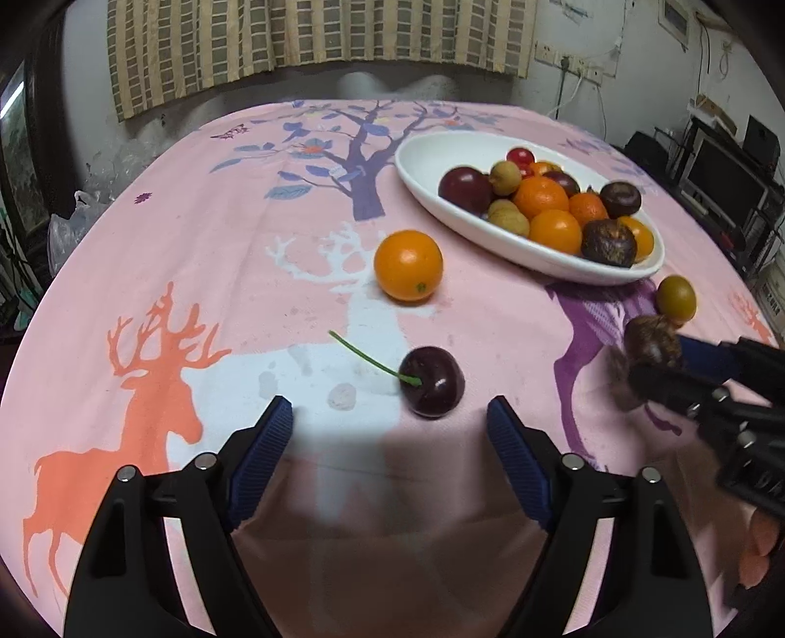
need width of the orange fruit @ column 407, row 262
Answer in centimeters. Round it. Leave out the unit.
4
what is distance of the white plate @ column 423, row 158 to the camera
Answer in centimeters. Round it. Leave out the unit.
25
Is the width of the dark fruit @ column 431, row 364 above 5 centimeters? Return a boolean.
false
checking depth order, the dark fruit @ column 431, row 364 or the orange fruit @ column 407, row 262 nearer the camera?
dark fruit
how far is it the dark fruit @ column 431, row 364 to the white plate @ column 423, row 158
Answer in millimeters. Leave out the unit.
221
